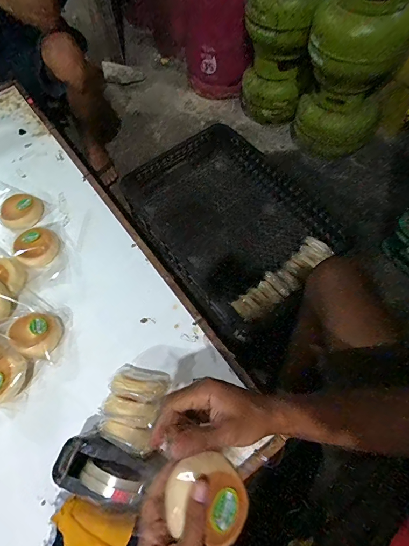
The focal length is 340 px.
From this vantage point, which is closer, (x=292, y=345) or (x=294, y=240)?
(x=292, y=345)

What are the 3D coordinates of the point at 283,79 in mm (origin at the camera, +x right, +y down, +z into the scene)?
(252, -613, 1066)

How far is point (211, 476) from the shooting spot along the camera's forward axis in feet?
1.154

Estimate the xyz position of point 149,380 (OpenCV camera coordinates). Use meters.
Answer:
(-0.091, 0.180, 0.561)

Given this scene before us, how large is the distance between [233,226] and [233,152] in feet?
0.771

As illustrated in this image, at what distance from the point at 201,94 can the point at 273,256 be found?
89.9 centimetres

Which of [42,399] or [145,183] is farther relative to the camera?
[145,183]

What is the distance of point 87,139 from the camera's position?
1.187 m

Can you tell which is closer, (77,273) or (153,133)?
(77,273)

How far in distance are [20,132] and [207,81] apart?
0.841 metres

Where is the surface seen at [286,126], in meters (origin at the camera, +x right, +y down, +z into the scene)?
(0.303, -0.541, 1.237)

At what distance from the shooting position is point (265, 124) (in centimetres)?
130.7

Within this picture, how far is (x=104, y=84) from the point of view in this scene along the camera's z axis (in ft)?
4.786

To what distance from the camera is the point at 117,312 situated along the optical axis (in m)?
0.690

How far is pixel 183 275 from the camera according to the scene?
100.4cm

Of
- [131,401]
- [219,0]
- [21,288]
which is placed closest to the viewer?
[131,401]

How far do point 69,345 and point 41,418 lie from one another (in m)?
0.134

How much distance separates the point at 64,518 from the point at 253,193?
0.919m

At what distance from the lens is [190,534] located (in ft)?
1.034

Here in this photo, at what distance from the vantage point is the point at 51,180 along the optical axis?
0.840 m

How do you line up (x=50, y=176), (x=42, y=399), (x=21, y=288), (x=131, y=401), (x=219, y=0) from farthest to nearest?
(x=219, y=0) > (x=50, y=176) > (x=21, y=288) > (x=42, y=399) > (x=131, y=401)

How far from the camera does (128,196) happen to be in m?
1.159

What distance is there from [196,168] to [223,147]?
0.109 m
